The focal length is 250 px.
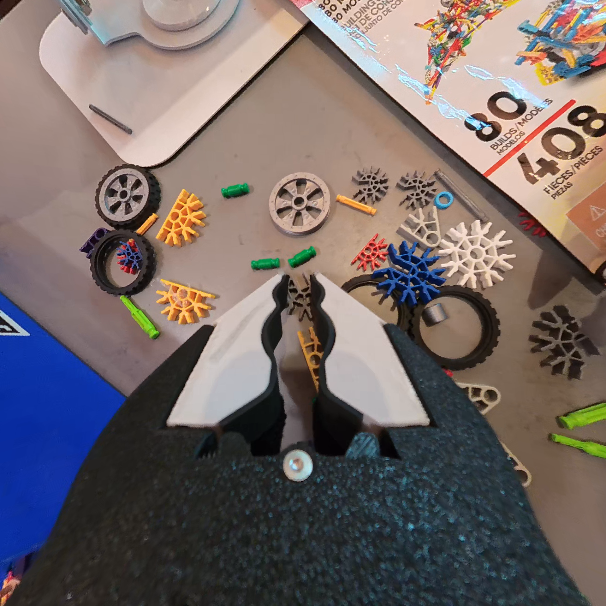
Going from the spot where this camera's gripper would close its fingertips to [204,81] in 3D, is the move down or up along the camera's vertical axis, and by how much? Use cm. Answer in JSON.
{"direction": "up", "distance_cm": 14.0}

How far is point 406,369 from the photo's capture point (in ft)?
0.253

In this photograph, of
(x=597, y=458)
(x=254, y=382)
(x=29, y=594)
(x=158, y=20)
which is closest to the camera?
(x=29, y=594)

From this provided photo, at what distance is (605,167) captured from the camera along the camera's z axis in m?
0.125

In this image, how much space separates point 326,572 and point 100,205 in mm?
226

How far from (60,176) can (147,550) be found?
0.845 feet

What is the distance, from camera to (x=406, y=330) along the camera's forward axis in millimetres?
142

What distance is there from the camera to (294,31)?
0.171 m

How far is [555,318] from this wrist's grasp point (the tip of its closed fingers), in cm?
13.3

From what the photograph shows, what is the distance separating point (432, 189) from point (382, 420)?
0.453 feet

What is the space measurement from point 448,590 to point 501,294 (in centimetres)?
14.2

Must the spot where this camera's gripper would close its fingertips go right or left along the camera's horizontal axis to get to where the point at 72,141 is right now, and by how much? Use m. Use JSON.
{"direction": "left", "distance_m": 0.176}

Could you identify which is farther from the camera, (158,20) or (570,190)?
(158,20)

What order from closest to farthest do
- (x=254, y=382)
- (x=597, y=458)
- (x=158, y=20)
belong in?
(x=254, y=382) → (x=597, y=458) → (x=158, y=20)

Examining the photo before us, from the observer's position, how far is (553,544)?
0.124 m

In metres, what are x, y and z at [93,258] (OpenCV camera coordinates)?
(-0.141, -0.030, 0.171)

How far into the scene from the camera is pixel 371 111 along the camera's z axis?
0.529 ft

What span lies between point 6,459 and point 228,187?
0.527 ft

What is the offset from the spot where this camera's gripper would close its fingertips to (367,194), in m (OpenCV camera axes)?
(0.039, -0.050, 0.003)

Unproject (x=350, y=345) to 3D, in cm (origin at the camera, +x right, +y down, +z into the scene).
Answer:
(1.6, 1.4, 8.6)

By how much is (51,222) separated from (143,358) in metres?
0.129

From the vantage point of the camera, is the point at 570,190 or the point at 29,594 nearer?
the point at 29,594

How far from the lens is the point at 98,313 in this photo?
17.6cm

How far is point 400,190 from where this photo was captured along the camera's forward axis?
154 millimetres

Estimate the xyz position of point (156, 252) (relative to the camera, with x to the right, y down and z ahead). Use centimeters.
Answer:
(-10.0, -3.5, 17.4)

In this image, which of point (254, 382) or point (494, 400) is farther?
point (494, 400)

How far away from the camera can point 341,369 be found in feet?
0.253
